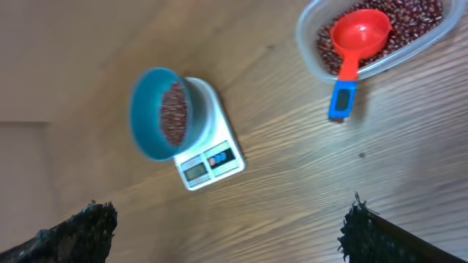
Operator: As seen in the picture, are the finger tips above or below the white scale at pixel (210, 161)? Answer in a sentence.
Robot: The finger tips appear below the white scale at pixel (210, 161) in the picture.
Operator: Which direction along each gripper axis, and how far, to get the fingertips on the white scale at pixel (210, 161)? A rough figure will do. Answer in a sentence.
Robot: Move the gripper 5 cm left, 18 cm down and 33 cm forward.
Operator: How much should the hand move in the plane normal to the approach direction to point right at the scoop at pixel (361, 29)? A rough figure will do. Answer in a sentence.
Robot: To line the gripper up with the scoop at pixel (361, 29) in its own frame, it should move 17 cm right and 6 cm up.
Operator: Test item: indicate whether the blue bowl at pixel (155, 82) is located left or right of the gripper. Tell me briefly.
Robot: Should be left.
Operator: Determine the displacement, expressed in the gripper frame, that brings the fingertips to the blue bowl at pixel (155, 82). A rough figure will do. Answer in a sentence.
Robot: Measured from the fingertips in the tool frame, the blue bowl at pixel (155, 82) lies 15 cm left, 4 cm down and 39 cm forward.
